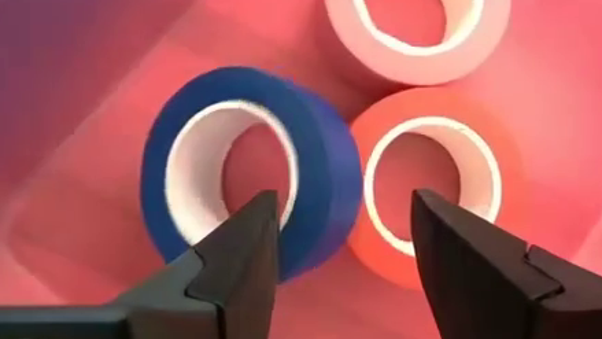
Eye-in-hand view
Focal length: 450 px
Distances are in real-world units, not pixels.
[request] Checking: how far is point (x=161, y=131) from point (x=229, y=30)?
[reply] 5.2 cm
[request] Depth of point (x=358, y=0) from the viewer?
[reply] 13.8 cm
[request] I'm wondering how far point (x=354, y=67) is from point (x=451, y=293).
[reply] 8.0 cm
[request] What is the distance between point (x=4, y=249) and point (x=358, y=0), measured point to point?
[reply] 14.3 cm
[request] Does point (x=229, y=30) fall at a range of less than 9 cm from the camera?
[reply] nope
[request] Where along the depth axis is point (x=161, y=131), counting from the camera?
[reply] 13.0 cm
